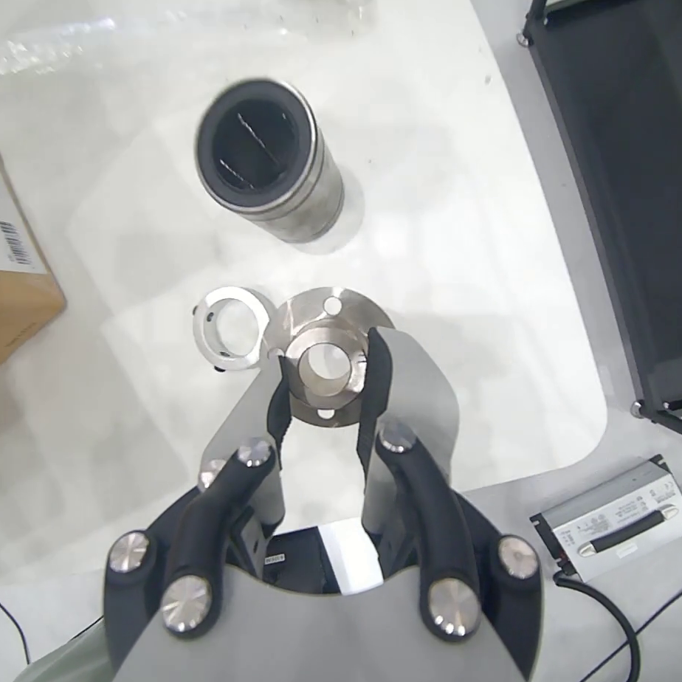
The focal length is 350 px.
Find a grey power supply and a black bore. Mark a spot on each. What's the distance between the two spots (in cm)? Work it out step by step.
Grey power supply: at (616, 518), depth ≈ 66.3 cm
Black bore: at (268, 170), depth ≈ 18.6 cm
Offset in the image plane ≈ 73.8 cm
Depth offset = 66.3 - 18.6 = 47.7 cm
Total distance = √(offset in the image plane² + depth offset²) = √(73.8² + 47.7²) = 87.9 cm
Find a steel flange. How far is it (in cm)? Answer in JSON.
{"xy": [327, 359], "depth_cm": 12.7}
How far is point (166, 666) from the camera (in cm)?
5.1
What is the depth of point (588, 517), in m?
0.677
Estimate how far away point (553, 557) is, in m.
0.738
